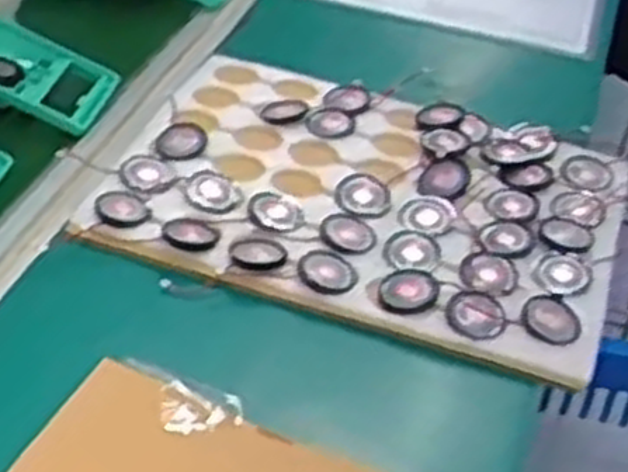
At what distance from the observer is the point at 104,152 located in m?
0.76

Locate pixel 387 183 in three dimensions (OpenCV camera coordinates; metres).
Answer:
(0.050, -0.036, 0.753)

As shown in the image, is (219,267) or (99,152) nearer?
(219,267)

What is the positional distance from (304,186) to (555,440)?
440 millimetres

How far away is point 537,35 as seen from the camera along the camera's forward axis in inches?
40.72

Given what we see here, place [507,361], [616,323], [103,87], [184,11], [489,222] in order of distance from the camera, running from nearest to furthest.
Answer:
[507,361] < [489,222] < [103,87] < [184,11] < [616,323]

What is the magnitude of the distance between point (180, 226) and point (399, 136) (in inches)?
8.28

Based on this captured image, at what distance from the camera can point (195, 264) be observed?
0.66 metres

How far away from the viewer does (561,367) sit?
2.056ft

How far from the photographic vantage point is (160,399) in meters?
0.56

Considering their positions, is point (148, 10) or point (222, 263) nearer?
point (222, 263)

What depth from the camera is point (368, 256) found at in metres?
0.69

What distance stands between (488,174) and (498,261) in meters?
0.10

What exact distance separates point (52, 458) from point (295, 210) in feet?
0.86

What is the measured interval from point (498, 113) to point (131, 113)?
47.6 centimetres

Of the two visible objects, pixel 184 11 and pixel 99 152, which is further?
pixel 184 11

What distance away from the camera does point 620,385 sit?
989 millimetres

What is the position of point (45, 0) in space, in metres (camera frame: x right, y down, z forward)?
(-0.252, -0.221, 1.004)

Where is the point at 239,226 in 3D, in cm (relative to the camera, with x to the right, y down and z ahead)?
(-4.8, -0.6, 69.1)

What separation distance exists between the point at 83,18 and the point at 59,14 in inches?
0.96

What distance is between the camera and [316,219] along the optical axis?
700 mm

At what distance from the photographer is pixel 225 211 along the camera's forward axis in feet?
2.31

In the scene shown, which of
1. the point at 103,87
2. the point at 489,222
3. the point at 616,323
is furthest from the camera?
the point at 616,323
